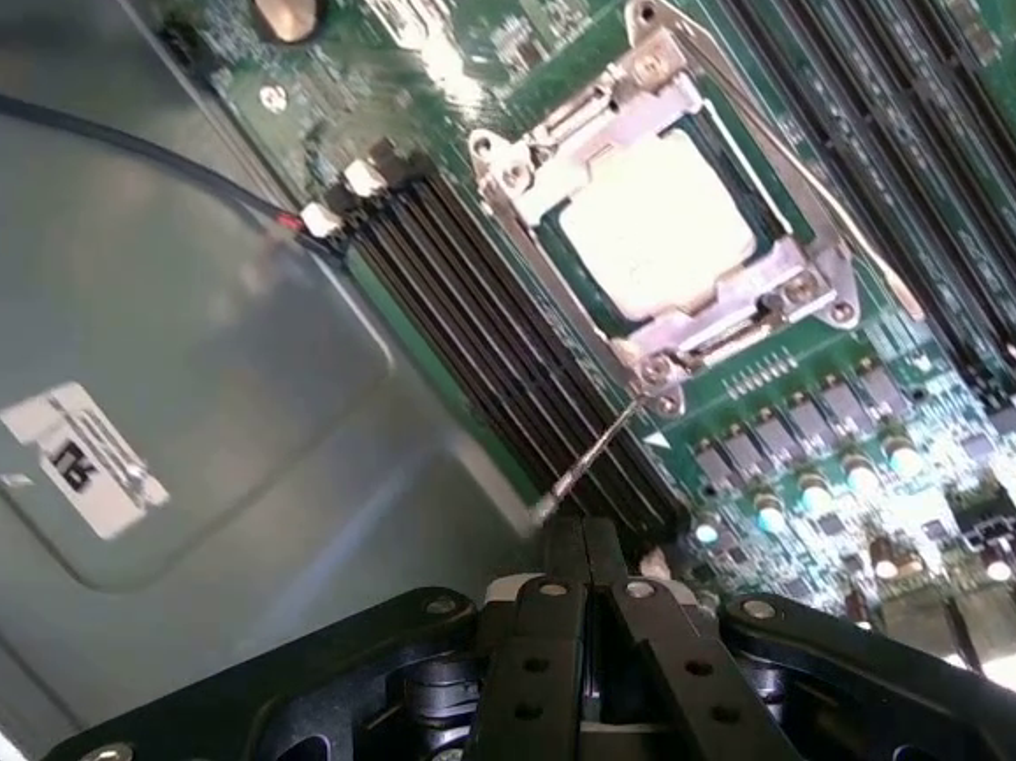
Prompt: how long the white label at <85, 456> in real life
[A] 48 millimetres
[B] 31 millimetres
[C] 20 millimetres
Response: [B] 31 millimetres

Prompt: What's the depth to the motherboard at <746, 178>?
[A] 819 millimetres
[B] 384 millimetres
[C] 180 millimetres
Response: [C] 180 millimetres

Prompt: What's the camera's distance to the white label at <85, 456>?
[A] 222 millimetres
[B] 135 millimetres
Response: [B] 135 millimetres

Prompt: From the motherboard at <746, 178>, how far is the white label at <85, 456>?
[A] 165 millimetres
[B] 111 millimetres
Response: [A] 165 millimetres

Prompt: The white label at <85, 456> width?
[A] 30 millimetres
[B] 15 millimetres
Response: [B] 15 millimetres

